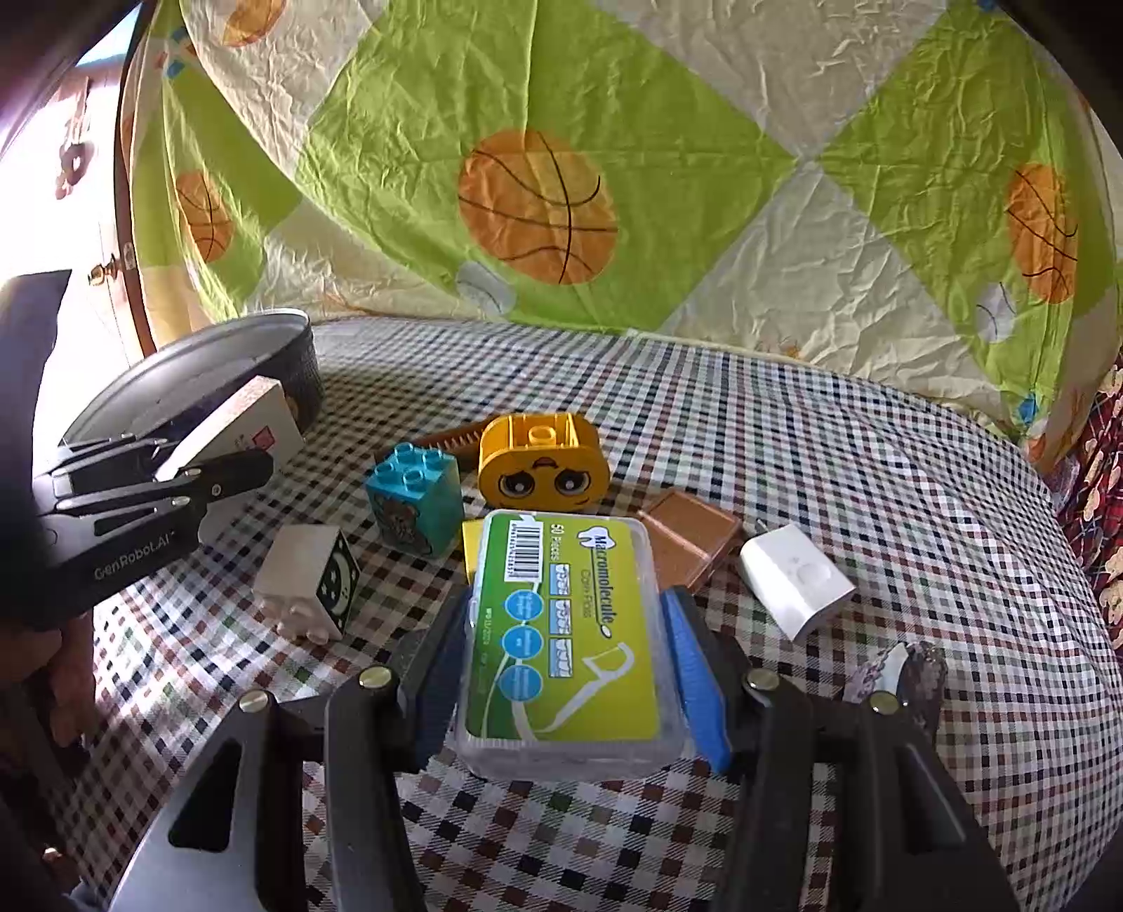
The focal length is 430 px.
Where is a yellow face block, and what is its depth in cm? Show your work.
Location: (541, 471)
Endpoints: (479, 462), (606, 462)
Apparent size = 606 - 479 = 127 px
Actual size ≈ 5.8 cm
Distance = focal length · actual size / apparent size = 430 · 5.8 / 127 = 19.6 cm
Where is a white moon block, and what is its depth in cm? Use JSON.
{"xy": [313, 579], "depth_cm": 13.9}
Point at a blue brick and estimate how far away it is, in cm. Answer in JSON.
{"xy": [415, 502], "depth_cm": 16.9}
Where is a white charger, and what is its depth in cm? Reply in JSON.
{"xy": [797, 579], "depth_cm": 15.9}
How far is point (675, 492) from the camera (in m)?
0.209
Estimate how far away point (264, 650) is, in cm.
14.1
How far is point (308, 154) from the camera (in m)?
0.315
